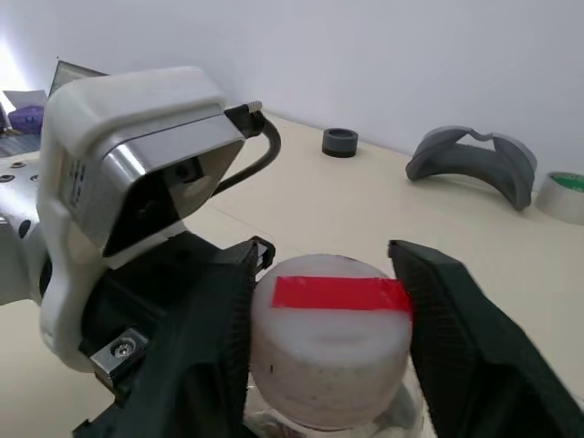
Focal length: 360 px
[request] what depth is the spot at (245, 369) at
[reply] About 7.4 cm.
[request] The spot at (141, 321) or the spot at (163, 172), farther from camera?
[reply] The spot at (141, 321).
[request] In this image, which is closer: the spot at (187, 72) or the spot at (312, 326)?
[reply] The spot at (312, 326).
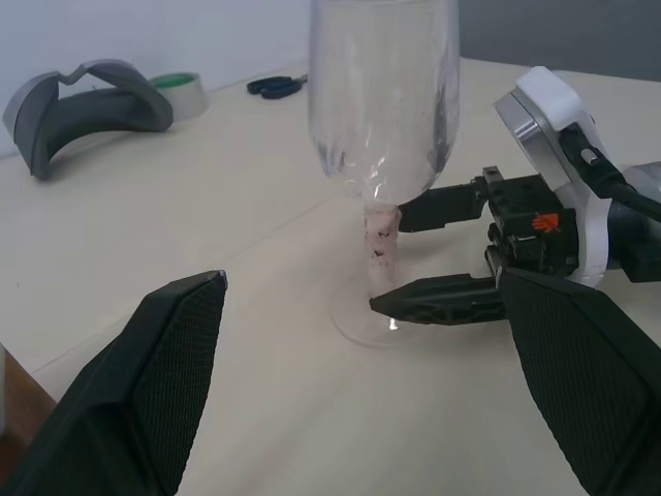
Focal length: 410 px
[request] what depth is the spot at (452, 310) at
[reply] About 20.2 cm.
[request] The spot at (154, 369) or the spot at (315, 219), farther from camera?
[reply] The spot at (315, 219).
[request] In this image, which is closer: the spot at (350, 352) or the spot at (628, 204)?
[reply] The spot at (628, 204).
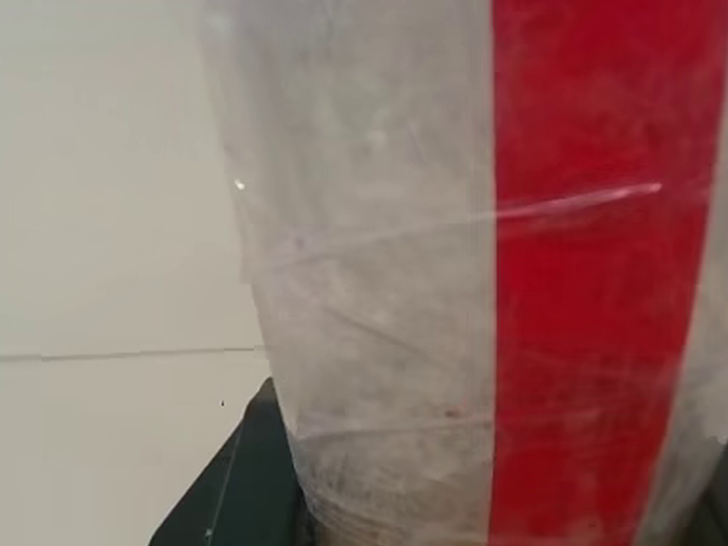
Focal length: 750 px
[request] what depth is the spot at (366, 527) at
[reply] About 6.1 cm.
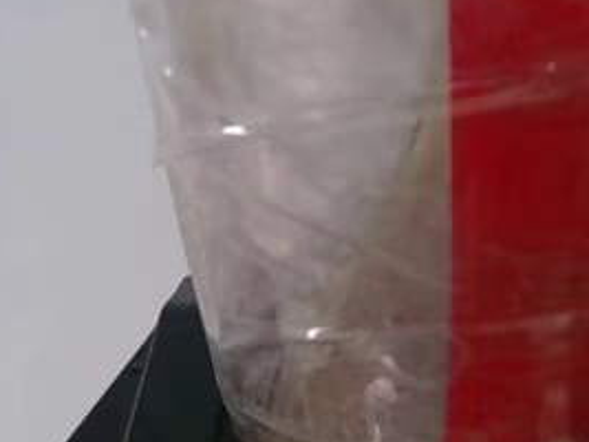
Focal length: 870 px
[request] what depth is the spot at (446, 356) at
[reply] About 5.8 cm.
